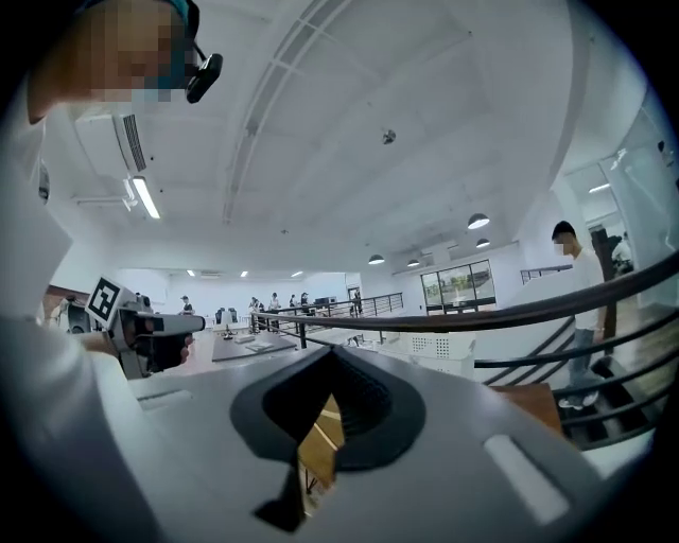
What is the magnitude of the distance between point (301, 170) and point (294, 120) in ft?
3.523

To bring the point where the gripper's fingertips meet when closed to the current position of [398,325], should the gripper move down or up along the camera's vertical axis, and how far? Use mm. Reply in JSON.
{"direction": "down", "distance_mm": 268}

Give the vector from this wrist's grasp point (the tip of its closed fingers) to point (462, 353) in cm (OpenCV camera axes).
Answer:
(57.1, 33.4, 44.6)

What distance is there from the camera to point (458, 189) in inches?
138.52

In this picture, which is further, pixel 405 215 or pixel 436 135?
pixel 405 215

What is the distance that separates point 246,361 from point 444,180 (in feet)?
16.778

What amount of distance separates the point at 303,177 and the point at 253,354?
326.5 cm

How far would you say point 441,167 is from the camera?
9.523ft

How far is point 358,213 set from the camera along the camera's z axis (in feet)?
15.432

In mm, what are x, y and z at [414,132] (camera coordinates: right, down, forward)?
(1393, -2383, 2160)

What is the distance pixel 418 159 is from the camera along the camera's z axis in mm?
2778

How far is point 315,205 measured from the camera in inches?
163.34

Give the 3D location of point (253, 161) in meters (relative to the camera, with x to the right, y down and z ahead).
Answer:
(-1.510, -1.938, 2.449)

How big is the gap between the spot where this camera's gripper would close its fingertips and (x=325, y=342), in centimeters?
146.9

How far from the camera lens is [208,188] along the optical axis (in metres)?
2.606

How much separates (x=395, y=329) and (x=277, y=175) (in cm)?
340.5

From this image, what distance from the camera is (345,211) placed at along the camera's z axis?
14.953 feet

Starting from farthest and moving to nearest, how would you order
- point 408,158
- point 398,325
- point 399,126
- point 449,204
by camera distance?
point 449,204, point 408,158, point 399,126, point 398,325

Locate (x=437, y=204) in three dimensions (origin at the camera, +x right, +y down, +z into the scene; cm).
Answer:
(313.3, -192.8, 424.2)

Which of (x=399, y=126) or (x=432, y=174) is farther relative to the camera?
(x=432, y=174)

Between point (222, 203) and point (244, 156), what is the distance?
1522mm

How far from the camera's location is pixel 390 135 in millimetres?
1536

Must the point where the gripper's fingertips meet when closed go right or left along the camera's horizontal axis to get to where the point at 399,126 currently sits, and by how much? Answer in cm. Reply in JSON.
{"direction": "right", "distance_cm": 108.8}

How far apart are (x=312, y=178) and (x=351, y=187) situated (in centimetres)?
97.2

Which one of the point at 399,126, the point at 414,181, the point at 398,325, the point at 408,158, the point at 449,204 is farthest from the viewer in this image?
the point at 449,204

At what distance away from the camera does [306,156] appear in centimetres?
258.9

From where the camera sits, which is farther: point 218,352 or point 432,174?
point 432,174
